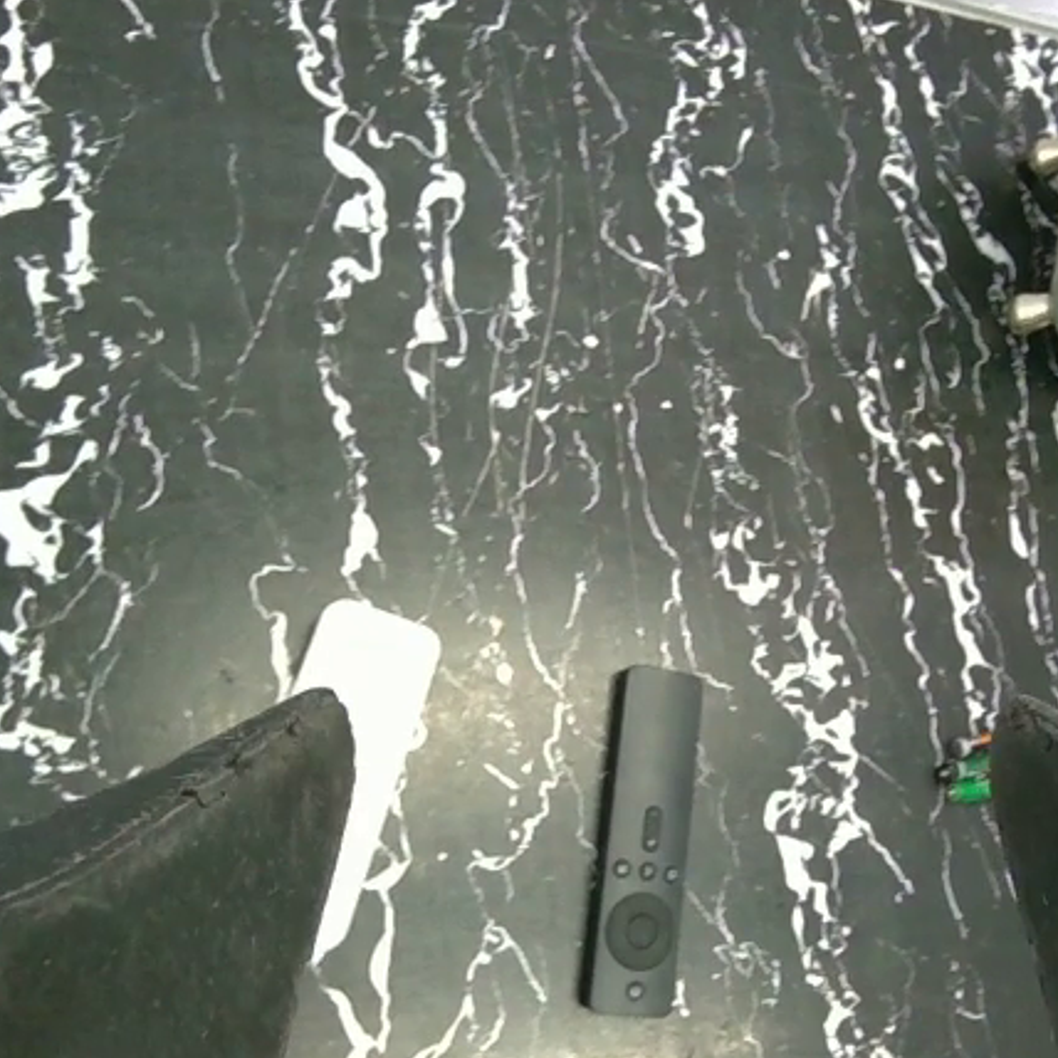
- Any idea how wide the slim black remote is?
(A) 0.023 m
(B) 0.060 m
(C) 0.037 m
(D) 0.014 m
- C
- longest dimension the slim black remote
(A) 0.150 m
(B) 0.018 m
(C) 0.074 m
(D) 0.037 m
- A
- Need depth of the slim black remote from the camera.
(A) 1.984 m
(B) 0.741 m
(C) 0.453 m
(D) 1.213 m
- C
